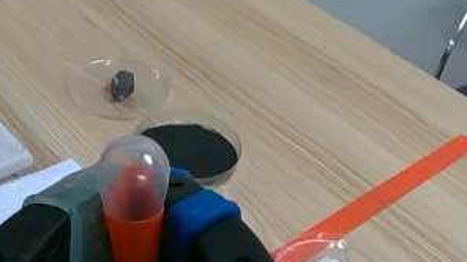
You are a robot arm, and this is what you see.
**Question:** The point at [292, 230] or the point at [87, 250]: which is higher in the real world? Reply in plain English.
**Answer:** The point at [87, 250] is higher.

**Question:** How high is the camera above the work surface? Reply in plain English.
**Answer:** The camera is at 13.3 inches.

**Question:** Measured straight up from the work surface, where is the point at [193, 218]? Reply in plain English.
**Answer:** It's 10.5 inches up.

